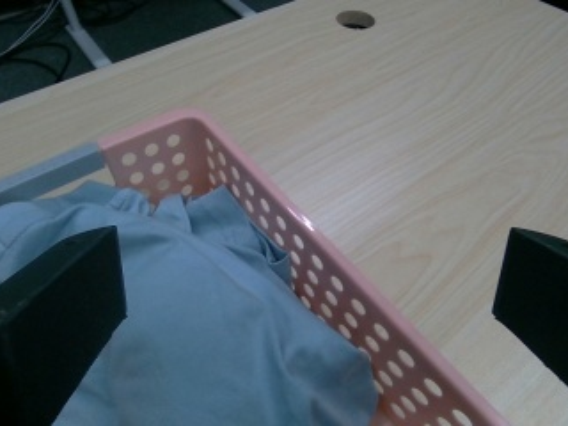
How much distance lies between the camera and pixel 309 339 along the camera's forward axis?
18.0 cm

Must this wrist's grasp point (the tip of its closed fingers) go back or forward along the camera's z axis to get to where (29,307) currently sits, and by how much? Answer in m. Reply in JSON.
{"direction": "back", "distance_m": 0.056}

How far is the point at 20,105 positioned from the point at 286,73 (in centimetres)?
27.1

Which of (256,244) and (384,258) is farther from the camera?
(384,258)

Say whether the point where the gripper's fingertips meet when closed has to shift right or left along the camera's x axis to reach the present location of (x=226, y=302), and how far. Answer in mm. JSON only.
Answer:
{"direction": "left", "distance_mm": 34}

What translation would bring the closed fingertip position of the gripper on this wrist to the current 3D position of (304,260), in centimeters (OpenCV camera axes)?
(0.4, 1.8, 9.4)

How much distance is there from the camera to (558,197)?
324mm

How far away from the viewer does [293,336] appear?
0.588 feet

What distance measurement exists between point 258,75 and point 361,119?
12.4 cm

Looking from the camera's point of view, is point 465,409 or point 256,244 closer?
point 465,409

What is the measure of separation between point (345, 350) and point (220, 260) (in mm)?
77

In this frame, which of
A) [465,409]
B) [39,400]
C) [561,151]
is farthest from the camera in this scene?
[561,151]

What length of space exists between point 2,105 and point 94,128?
105 millimetres

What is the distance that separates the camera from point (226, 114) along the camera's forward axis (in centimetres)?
37.4

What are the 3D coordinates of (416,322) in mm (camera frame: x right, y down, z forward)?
(87, 72, 254)

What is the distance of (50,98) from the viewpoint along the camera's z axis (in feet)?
1.250

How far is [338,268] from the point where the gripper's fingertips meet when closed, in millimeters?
75

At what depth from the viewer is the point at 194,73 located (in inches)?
16.23

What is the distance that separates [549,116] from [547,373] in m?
0.267

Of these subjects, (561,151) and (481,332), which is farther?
(561,151)

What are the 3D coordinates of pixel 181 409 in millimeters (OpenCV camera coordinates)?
(-40, 77, 150)

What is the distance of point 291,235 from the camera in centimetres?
20.7

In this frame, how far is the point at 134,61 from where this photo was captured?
0.425 metres

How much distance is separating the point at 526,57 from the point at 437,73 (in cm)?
12.0

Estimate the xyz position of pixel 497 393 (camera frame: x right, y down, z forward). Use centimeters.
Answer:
(12.7, 10.7, 23.0)

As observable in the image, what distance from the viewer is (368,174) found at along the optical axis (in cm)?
33.1

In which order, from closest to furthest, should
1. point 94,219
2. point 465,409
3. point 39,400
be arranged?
point 39,400, point 465,409, point 94,219
